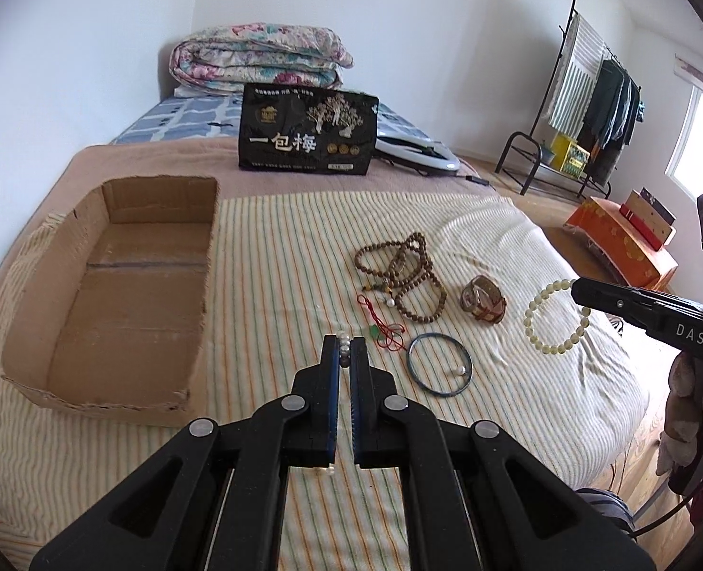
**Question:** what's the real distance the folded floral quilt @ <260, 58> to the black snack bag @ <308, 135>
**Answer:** Approximately 31.1 inches.

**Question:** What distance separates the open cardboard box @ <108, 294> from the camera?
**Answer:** That's 8.4 inches.

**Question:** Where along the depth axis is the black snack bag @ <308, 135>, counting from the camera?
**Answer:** The black snack bag @ <308, 135> sits about 17.2 inches away.

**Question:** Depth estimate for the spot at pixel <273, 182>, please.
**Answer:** 16.8 inches, roughly.

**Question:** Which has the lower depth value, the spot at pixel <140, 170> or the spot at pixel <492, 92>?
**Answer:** It looks like the spot at pixel <140, 170> is nearer.

